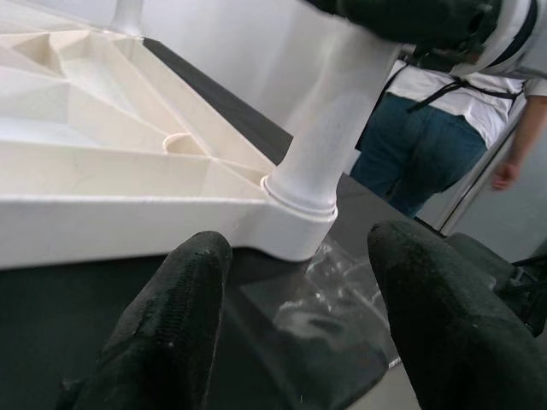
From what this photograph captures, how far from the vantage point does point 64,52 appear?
0.392 m

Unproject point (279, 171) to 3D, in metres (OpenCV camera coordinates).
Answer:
(0.003, -0.021, 0.225)

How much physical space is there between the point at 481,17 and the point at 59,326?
0.251 m

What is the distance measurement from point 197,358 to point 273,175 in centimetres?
16.6

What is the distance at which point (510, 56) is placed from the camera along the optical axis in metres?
0.224

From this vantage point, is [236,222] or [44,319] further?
[236,222]

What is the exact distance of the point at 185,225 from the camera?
0.187 m

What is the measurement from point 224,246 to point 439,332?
0.059 metres

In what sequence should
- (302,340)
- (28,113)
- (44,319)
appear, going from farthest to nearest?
(28,113), (302,340), (44,319)

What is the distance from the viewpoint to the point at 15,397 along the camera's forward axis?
114 millimetres

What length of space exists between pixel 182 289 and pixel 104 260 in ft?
0.402

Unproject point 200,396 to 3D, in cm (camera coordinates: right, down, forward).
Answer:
(-1.5, 3.9, 7.2)

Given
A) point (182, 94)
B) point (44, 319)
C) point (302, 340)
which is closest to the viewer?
point (44, 319)

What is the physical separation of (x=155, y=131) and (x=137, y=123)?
0.017m

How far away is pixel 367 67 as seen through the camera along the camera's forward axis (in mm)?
188

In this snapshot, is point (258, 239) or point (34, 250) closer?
point (34, 250)

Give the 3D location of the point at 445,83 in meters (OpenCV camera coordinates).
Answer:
(0.504, -0.357, 1.032)

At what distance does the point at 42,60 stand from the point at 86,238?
29.2 centimetres

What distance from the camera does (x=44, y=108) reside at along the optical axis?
0.866 ft

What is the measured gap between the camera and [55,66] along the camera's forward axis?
1.140 feet

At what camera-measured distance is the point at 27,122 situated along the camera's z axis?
257 millimetres

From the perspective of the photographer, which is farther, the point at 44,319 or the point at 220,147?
the point at 220,147

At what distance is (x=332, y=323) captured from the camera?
0.201 metres
